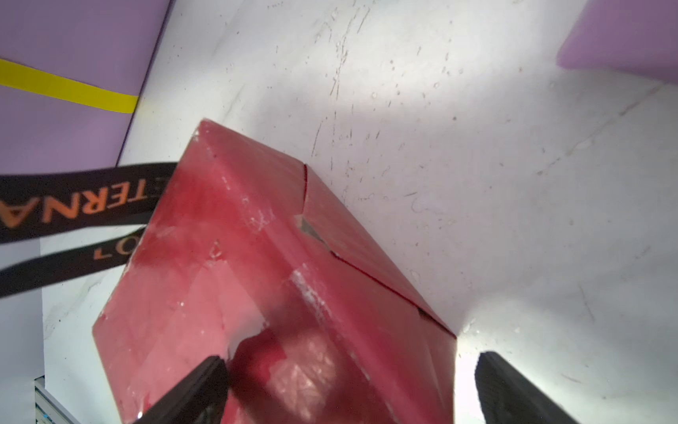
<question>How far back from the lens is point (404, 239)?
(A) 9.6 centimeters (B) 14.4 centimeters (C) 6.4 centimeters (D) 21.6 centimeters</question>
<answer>(B)</answer>
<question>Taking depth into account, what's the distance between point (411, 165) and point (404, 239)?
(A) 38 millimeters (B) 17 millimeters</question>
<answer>(A)</answer>
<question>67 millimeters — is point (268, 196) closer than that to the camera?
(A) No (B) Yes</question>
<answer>(A)</answer>
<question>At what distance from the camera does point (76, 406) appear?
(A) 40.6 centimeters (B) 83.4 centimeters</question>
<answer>(A)</answer>
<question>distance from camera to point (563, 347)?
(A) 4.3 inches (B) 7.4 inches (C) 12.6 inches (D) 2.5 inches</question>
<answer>(A)</answer>
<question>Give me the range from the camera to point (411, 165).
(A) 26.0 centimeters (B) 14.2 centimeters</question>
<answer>(B)</answer>
